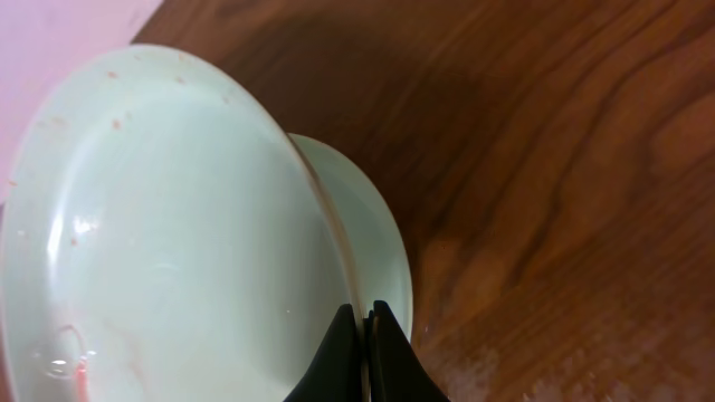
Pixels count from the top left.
1. Any idea how far the spot at (593, 319) is from the spot at (70, 343), in m? Answer in JSON.
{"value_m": 0.205}
2. Compare the depth of the spot at (593, 319) and the spot at (192, 41); which is closer to the camera? Answer in JSON.
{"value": "spot at (593, 319)"}
3. Could you figure out which of the spot at (484, 288) and the spot at (49, 27) is farther away? Answer in JSON.
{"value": "spot at (49, 27)"}
4. Find the distance between the spot at (70, 343) and the camera. Measure in m. Answer in JSON.
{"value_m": 0.130}
5. Depth of the spot at (565, 297) from the viewer, in m? Answer in JSON.
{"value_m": 0.157}
